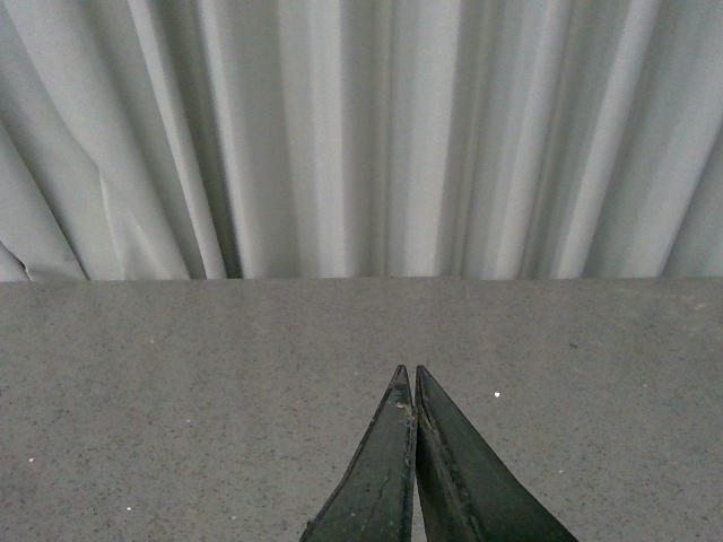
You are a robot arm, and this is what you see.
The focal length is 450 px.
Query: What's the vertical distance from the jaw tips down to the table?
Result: 27.5cm
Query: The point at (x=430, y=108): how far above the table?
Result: 23.7cm
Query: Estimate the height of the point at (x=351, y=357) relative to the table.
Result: 0.0cm
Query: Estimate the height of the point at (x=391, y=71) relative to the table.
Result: 27.6cm
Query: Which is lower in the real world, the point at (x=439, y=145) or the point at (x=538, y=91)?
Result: The point at (x=439, y=145)
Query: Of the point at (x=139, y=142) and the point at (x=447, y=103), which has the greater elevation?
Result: The point at (x=447, y=103)
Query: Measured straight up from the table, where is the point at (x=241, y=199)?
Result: 12.0cm
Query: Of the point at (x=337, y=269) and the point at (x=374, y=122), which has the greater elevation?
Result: The point at (x=374, y=122)
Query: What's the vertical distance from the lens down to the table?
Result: 34.6cm
